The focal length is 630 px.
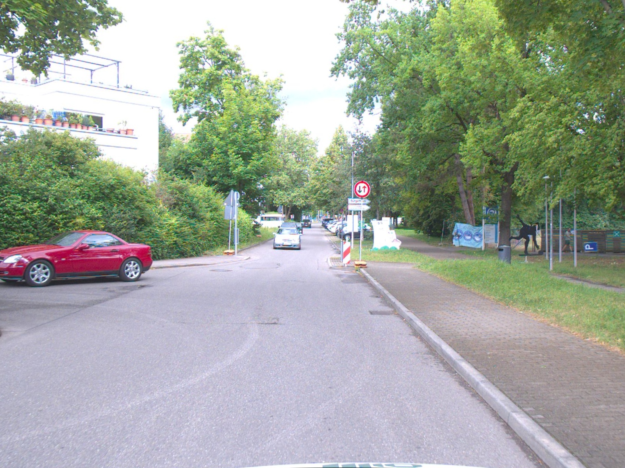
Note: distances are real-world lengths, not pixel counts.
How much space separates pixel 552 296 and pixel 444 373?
534cm

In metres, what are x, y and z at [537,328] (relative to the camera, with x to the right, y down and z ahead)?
(3.14, 1.26, 8.68)

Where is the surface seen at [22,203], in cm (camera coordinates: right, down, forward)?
(-882, -88, 1962)

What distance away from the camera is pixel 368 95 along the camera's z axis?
123ft

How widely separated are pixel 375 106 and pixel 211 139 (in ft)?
40.1

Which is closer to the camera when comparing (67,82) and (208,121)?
(67,82)

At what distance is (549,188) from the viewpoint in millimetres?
26183

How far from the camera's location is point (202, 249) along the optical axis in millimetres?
29143

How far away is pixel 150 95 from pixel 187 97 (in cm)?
1248

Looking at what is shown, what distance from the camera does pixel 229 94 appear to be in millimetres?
45074

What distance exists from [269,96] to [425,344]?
44169mm

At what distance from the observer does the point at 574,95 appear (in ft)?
78.3

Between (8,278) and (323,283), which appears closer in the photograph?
(8,278)

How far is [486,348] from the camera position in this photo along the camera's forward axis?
7466 mm

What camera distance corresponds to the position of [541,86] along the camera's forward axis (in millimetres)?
24611

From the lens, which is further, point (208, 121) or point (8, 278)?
point (208, 121)

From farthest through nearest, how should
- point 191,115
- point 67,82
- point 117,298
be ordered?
1. point 191,115
2. point 67,82
3. point 117,298

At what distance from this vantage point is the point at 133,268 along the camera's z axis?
55.1 feet

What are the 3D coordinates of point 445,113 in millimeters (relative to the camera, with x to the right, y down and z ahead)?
(7558, -6549, 35537)

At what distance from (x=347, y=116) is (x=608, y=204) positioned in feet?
65.3

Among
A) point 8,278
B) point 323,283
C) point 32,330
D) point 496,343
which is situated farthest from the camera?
point 323,283

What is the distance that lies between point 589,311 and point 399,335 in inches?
114

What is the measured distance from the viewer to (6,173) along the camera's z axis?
19.1 meters
